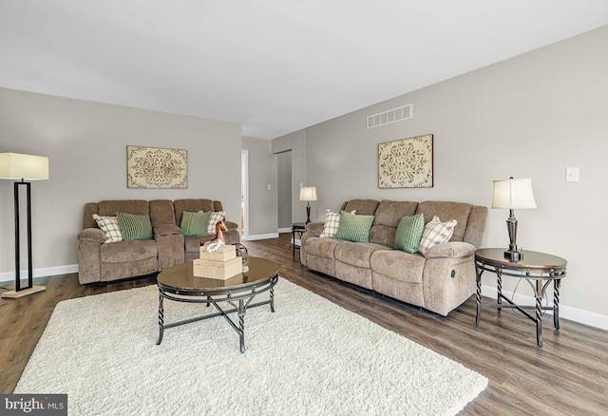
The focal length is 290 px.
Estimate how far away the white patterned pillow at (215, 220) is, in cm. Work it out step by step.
Edges: (218, 211), (213, 234)
True size ≈ 36.3 cm
Apparent size = √((218 − 213)² + (234 − 211)²) = 24 px
Distance from the camera = focal length × true size ÷ apparent size = 290 × 36.3 ÷ 24 = 438.6 cm
